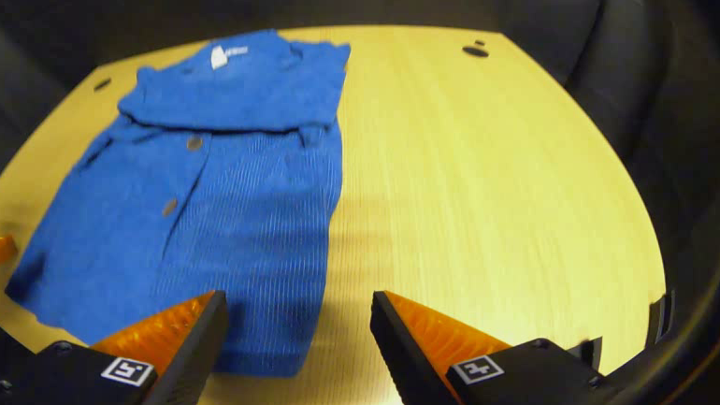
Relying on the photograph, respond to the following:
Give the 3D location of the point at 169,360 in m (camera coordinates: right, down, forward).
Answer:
(-0.060, 0.065, 0.074)

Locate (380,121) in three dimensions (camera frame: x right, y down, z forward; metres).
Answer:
(0.028, -0.115, 0.365)

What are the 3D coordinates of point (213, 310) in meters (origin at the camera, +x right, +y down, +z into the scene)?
(-0.064, 0.059, 0.118)

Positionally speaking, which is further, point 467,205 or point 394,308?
point 467,205

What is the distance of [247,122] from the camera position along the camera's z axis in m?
0.317

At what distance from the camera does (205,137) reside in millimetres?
318

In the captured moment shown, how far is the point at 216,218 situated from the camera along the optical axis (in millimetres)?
250

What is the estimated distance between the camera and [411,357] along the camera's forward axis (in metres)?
0.096

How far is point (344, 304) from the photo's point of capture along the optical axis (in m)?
0.225

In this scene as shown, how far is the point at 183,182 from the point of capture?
0.894ft

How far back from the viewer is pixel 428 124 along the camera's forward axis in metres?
0.363

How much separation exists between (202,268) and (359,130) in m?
0.248

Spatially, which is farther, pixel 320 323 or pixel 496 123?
pixel 496 123

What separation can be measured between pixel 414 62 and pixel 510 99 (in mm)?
184

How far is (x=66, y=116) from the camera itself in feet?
1.246

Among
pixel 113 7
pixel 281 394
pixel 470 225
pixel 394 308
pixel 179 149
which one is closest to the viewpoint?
pixel 394 308

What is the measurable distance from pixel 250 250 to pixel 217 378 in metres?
0.128

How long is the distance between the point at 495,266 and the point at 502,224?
1.97 inches

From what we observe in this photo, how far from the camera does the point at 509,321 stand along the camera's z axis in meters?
0.217

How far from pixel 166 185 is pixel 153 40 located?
573 mm

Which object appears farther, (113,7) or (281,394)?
(113,7)

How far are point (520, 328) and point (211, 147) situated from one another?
38.6cm

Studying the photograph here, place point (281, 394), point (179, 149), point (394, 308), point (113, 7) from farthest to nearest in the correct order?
point (113, 7)
point (179, 149)
point (281, 394)
point (394, 308)
